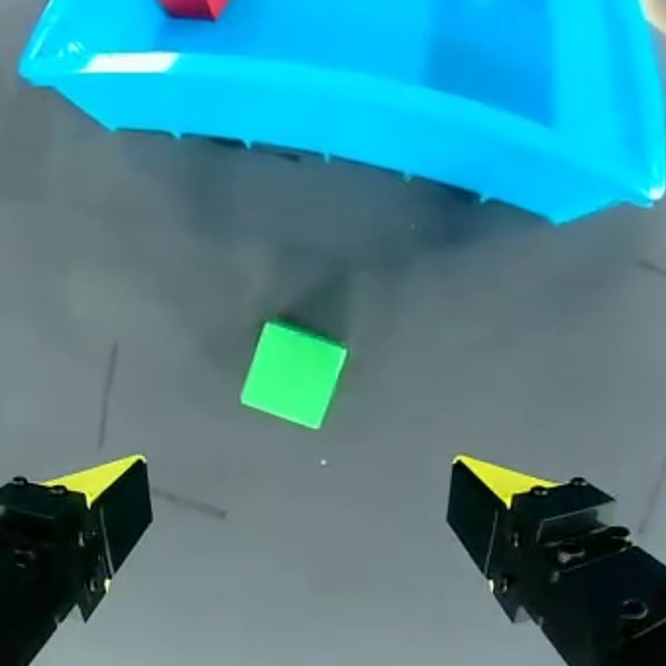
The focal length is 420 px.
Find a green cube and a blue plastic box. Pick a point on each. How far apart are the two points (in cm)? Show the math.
Green cube: at (293, 372), depth ≈ 14.2 cm
Blue plastic box: at (435, 20), depth ≈ 16.1 cm
Difference in the image plane ≈ 18.0 cm
Depth difference = 16.1 - 14.2 = 1.9 cm
Total distance = sqrt(difference in the image plane^2 + depth difference^2) = sqrt(18.0^2 + 1.9^2) = 18.1 cm
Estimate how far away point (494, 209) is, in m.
0.165
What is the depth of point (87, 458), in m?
0.176
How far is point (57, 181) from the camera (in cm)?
17.6
